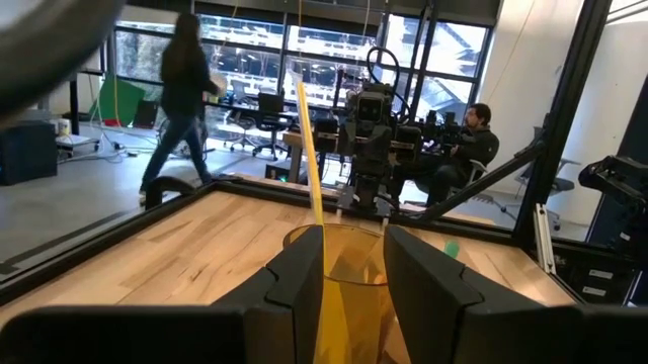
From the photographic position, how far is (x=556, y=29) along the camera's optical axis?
3.856 meters

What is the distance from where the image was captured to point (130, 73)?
469.0 cm

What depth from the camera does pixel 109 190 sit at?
9.620ft

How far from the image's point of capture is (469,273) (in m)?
0.071

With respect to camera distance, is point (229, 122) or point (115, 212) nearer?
point (115, 212)

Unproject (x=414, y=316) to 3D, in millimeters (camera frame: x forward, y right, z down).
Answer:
(80, 22, 32)

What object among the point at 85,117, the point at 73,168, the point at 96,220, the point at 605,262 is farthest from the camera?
the point at 85,117

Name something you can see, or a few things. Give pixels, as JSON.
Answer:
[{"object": "amber glass", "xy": [349, 272]}, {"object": "yellow utensil", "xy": [311, 167]}]

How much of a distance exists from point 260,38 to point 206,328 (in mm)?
5085

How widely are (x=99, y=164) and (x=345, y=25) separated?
11.590 feet

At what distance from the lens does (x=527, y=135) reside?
4.104 m

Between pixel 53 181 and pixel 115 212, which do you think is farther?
pixel 53 181

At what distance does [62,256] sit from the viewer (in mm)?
411

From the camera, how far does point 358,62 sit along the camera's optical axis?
458.8 centimetres

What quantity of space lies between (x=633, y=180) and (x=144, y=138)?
16.844 ft

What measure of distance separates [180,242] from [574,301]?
65.1 cm

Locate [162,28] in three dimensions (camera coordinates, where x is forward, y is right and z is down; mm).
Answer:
(4586, -2310, -2212)

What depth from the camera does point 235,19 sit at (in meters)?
4.562
